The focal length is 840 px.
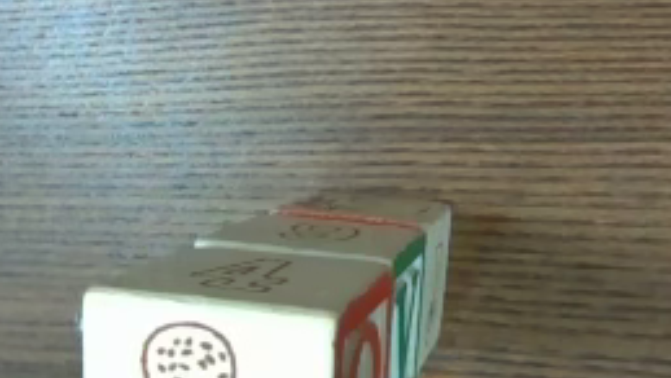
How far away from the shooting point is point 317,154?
181 millimetres

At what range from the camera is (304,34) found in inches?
7.06

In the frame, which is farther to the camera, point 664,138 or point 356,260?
point 664,138

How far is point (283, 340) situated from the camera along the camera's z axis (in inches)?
3.53

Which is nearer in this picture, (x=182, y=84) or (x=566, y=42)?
(x=566, y=42)

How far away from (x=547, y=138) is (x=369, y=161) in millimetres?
37

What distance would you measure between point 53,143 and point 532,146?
0.358ft

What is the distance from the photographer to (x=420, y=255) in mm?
141

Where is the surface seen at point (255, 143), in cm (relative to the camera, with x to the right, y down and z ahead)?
(-1.7, -1.0, 18.5)

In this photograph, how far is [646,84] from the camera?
0.529 feet

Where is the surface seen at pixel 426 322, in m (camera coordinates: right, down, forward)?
(0.017, 0.025, 0.153)

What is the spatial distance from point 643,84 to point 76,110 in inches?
4.89

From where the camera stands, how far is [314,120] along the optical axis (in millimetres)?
181

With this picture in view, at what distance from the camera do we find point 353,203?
17.0cm

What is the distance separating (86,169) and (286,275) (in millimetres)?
106

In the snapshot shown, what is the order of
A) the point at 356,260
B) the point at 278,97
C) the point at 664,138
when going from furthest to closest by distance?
1. the point at 278,97
2. the point at 664,138
3. the point at 356,260

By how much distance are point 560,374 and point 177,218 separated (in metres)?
0.09

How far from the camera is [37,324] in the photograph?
0.21 metres

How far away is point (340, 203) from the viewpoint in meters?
0.17

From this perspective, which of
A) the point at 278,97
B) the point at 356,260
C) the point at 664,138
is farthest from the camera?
the point at 278,97

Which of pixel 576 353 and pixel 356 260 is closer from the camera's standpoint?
pixel 356 260

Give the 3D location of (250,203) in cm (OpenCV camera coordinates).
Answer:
(-1.8, 0.3, 18.7)
